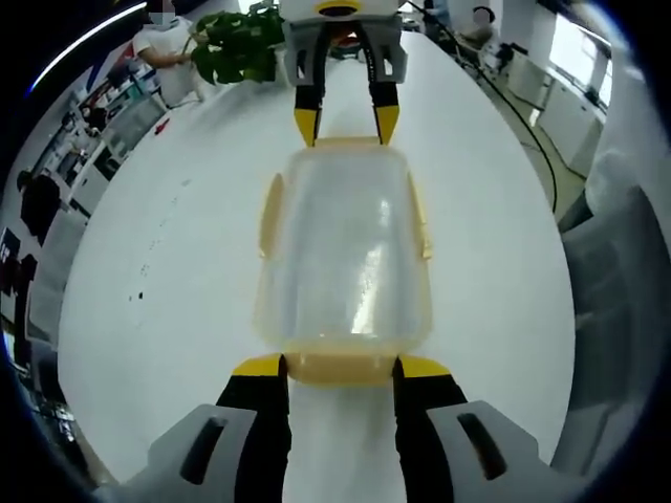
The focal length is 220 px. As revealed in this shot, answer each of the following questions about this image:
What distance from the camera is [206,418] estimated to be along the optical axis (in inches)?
1.77

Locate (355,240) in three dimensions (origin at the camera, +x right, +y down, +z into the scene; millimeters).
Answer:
(14, -11, 203)

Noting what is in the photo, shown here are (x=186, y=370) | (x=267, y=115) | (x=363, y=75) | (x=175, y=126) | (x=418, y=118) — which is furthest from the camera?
(x=175, y=126)

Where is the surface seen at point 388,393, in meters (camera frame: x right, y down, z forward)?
(0.040, 0.120, 0.159)

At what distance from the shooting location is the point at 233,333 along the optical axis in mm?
194

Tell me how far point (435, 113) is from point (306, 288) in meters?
0.379

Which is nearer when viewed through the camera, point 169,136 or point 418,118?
point 418,118

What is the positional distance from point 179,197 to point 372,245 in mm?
328

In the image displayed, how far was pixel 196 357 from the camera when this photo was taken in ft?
0.601

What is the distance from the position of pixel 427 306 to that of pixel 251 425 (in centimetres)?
17.6

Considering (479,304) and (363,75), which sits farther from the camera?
(363,75)

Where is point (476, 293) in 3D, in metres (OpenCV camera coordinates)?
(0.134, 0.041, 0.188)

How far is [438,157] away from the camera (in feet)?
0.892

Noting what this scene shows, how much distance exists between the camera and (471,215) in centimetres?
22.7

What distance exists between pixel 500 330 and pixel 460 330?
4.8cm

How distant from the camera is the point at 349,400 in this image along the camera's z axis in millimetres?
159

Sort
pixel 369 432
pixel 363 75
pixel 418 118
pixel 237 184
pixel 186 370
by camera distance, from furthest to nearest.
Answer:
pixel 363 75 > pixel 418 118 > pixel 237 184 > pixel 186 370 > pixel 369 432

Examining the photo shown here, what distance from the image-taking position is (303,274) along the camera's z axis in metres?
0.197

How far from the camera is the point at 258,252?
0.761 feet

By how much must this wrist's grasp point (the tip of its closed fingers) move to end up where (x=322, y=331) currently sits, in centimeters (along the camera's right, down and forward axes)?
(-1.3, 1.5, 5.0)

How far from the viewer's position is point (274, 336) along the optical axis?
186 mm

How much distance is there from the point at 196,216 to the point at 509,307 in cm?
40.7

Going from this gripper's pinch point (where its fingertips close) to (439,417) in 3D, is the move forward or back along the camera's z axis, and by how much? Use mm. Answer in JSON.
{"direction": "back", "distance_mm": 74}

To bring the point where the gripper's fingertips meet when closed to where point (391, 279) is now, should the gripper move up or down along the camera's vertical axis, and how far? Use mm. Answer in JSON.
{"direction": "up", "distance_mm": 27}

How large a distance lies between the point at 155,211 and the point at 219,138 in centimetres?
19.1

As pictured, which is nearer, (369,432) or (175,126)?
(369,432)

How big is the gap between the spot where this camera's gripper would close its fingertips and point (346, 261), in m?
0.085
